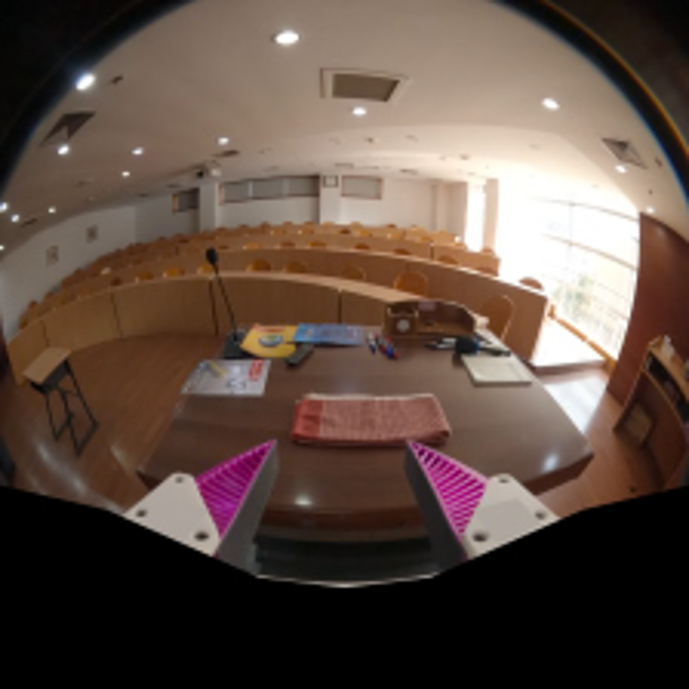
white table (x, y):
Not in view
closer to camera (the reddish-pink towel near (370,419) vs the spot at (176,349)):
The reddish-pink towel near (370,419)
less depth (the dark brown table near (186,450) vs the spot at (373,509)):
The spot at (373,509)
